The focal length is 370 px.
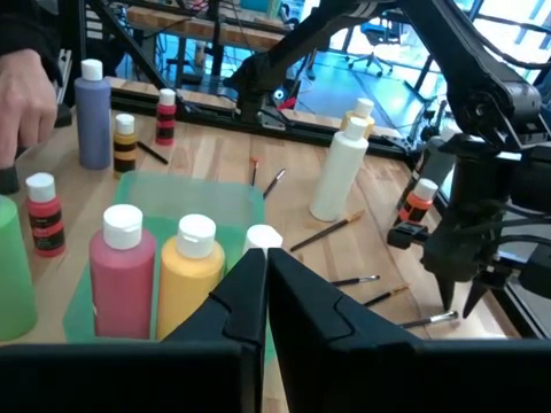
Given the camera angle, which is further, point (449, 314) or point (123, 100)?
point (123, 100)

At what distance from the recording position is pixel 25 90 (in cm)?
36.1

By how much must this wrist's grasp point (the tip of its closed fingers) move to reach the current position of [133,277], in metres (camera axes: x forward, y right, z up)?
(0.156, -0.104, -0.035)

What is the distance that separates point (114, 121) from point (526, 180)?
0.654 m

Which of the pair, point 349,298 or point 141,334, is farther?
point 141,334

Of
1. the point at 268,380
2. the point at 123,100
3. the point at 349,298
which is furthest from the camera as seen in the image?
the point at 123,100

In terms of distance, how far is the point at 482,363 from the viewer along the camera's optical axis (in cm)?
3.7

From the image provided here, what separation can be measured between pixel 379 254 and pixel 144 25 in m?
1.528

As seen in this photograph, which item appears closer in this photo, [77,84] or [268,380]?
[268,380]

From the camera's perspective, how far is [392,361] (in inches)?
1.73

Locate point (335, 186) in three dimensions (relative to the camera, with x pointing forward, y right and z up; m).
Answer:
(0.569, 0.088, 0.030)

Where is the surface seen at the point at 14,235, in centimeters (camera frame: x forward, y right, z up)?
(27.8, -20.9, -2.4)

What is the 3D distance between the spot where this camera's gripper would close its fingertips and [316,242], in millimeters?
452

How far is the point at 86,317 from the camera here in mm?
348

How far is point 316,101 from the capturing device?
3551mm

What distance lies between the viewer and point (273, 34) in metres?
1.721

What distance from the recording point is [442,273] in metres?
0.416

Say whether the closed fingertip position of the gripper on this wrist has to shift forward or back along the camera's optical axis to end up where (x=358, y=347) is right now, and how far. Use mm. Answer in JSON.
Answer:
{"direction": "back", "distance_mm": 52}

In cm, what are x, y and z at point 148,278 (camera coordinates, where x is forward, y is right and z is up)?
(28.2, -9.9, -5.6)

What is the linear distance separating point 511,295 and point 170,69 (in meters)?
2.773

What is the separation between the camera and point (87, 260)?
0.423m

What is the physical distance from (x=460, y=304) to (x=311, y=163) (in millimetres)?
365

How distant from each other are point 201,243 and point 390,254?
1.263 ft

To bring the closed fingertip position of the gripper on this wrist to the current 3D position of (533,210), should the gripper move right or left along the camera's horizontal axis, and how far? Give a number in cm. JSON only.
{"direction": "right", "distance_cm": 24.8}

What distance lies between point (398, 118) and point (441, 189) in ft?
10.303

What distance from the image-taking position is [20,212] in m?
0.456

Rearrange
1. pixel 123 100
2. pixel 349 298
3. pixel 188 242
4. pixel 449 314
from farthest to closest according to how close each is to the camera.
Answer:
pixel 123 100
pixel 449 314
pixel 188 242
pixel 349 298
